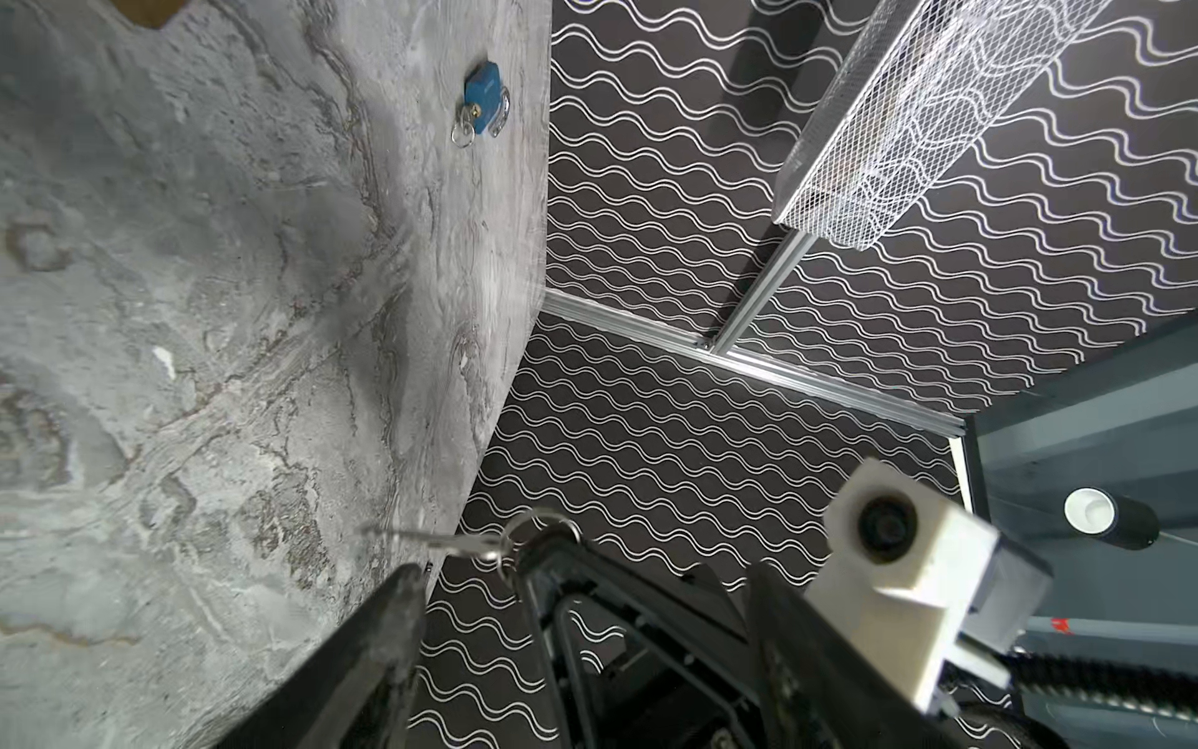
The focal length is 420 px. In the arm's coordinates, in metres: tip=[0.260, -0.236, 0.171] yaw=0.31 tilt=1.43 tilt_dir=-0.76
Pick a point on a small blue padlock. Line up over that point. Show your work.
Small blue padlock: pixel (484, 110)
Going straight down, the gripper lands: left of the image
Error right in the image ≈ 0.207 m
Error up in the image ≈ -0.219 m
Image right, in the arm's axes = (cos(yaw), sin(yaw)) = (cos(0.31), sin(0.31)) = (0.952, 0.305)
Image up, in the arm's axes = (-sin(yaw), cos(yaw)) = (-0.305, 0.952)
Move = error right * image right + error up * image up = 0.207 * (0.952, 0.305) + (-0.219) * (-0.305, 0.952) = (0.264, -0.145) m
New position = tip + move = (0.260, -0.236) + (0.264, -0.145) = (0.524, -0.381) m
Distance to move = sqrt(0.264^2 + (-0.145)^2) = 0.301 m
Lined up to begin with (within 0.02 m)? 0.301 >= 0.02, so no
